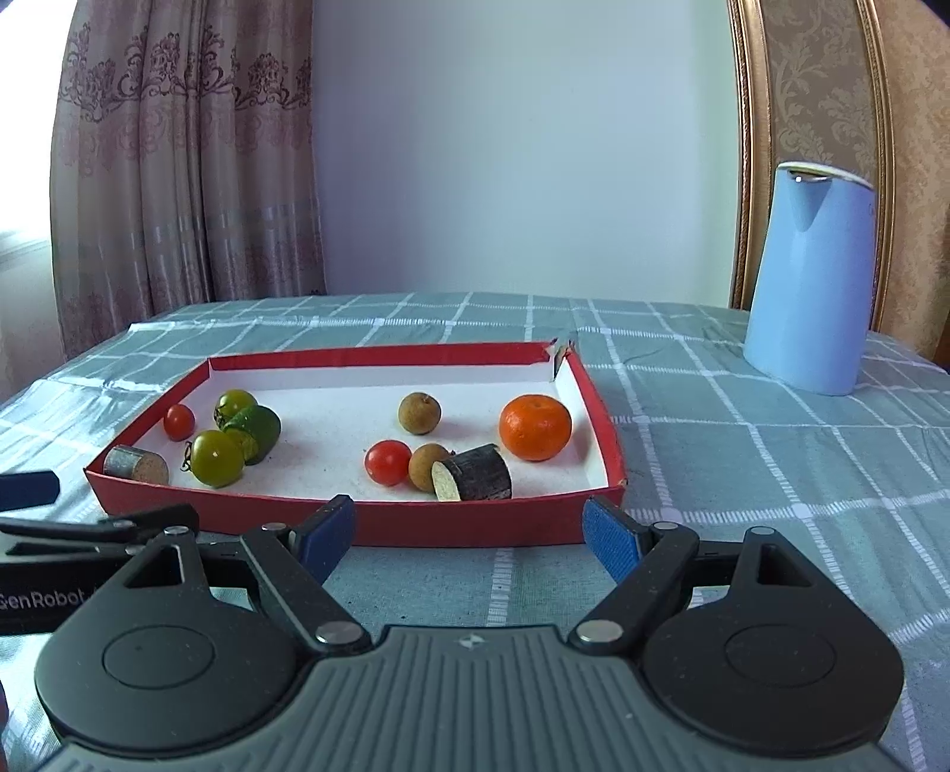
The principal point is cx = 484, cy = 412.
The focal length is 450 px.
Estimate where the blue jug is relative to the camera in 3D, returning x, y, z in cm with axes x right, y down, z forward. (34.0, -7.9, 34.7)
